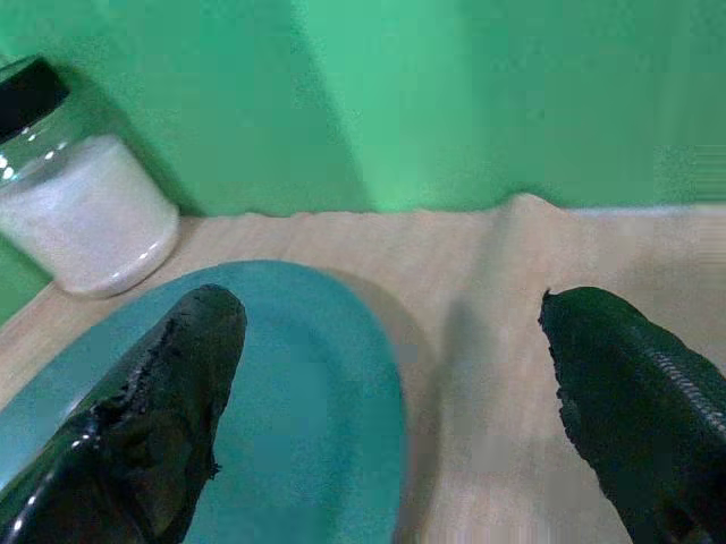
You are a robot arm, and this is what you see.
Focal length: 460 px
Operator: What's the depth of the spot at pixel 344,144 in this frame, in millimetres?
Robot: 264mm
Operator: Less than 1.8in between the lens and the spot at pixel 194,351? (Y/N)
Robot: N
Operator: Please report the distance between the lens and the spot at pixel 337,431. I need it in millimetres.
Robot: 188mm
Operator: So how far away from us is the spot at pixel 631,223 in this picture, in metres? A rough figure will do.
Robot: 0.23m
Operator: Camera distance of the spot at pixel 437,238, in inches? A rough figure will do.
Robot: 11in
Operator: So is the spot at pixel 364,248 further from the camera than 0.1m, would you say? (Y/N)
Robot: Y
